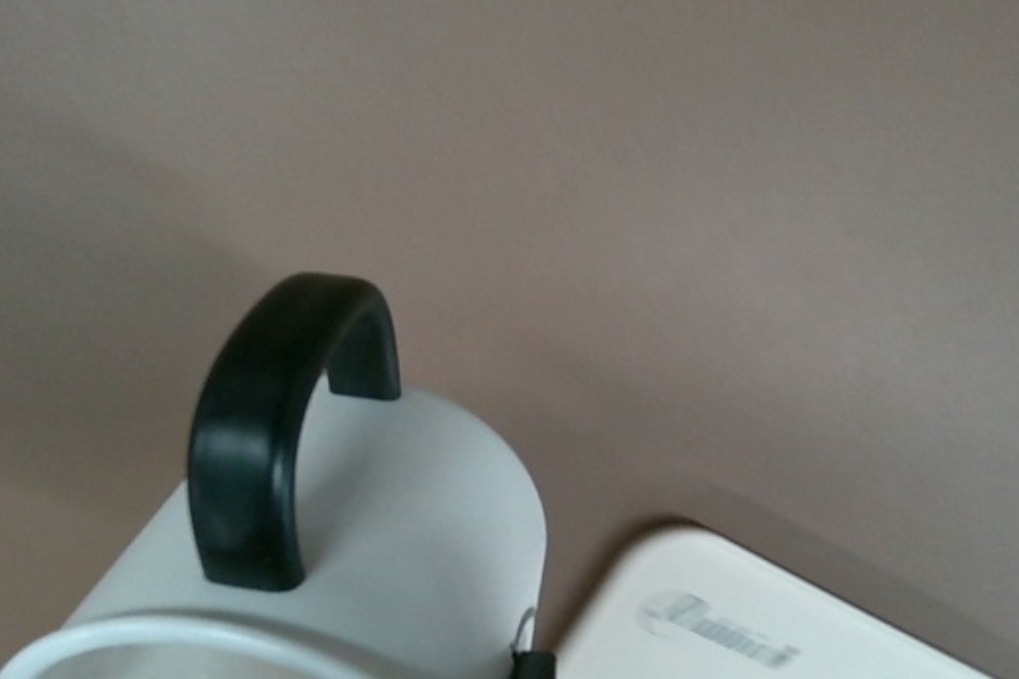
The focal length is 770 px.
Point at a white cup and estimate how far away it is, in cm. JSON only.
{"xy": [420, 529], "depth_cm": 14.2}
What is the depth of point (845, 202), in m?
0.33
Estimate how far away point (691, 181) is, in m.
0.31
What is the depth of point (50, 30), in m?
0.27
